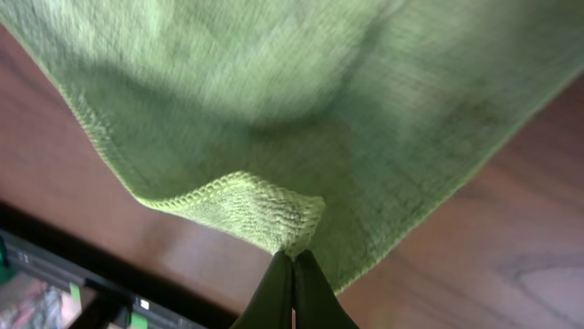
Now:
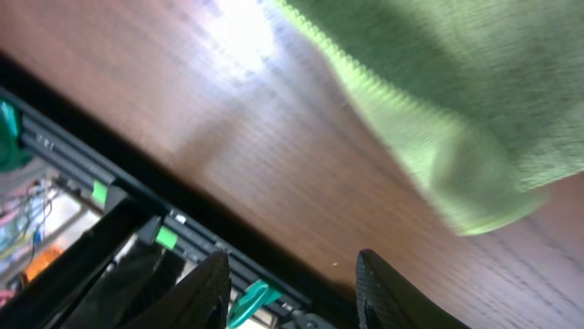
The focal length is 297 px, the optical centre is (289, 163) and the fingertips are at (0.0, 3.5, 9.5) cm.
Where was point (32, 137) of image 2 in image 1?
[14, 256]
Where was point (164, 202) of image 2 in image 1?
[129, 293]
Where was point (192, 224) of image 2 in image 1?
[155, 307]
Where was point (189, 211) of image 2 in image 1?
[150, 296]
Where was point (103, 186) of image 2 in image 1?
[77, 288]
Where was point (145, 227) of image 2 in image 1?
[118, 317]
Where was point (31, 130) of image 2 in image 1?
[12, 250]
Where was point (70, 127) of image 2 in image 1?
[42, 243]
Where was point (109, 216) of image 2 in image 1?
[82, 315]
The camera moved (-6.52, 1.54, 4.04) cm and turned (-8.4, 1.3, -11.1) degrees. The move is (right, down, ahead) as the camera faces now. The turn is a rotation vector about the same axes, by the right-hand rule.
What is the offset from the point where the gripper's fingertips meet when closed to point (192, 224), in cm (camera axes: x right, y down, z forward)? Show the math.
Match in image 1: (155, 307)
Lens distortion: small
Without the rotation = (155, 307) rotated by (8.4, -1.3, 11.1) degrees = (134, 231)
Parallax in x = 134 - 192 = -58 px
Pixels from centre = 134 - 289 = -155 px
Depth = (focal length * move right - pixels from centre * move ahead) / parallax = (297 * (-6.52) - (-155) * 4.04) / (-58) = (-1936.44 - (-626.2)) / (-58) = -1310.24 / (-58) = 22.6 cm
Right of the camera = (x - centre x) * depth / focal length = (192 - 289) * 22.6 / 297 = -7.4 cm
Down from the camera = (y - centre y) * depth / focal length = (224 - 163) * 22.6 / 297 = 4.6 cm
From the fingertips = (right, down, depth) - fingertips = (-7.4, 4.6, 22.6) - (0.0, 3.5, 9.5) = (-7.4, 1.1, 13.1) cm
Would the fingertips close on that exact spot? no
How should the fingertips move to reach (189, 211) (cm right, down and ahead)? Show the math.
Match in image 1: (150, 296)
Lens distortion: small
Without the rotation = (150, 296) rotated by (8.4, -1.3, 11.1) degrees = (130, 220)
Parallax in x = 130 - 189 = -59 px
Pixels from centre = 130 - 289 = -159 px
Depth = (focal length * move right - pixels from centre * move ahead) / parallax = (297 * (-6.52) - (-159) * 4.04) / (-59) = (-1936.44 - (-642.36)) / (-59) = -1294.08 / (-59) = 21.9 cm
Right of the camera = (x - centre x) * depth / focal length = (189 - 289) * 21.9 / 297 = -7.4 cm
Down from the camera = (y - centre y) * depth / focal length = (211 - 163) * 21.9 / 297 = 3.5 cm
From the fingertips = (right, down, depth) - fingertips = (-7.4, 3.5, 21.9) - (0.0, 3.5, 9.5) = (-7.4, 0.0, 12.4) cm
Would the fingertips close on that exact spot? no
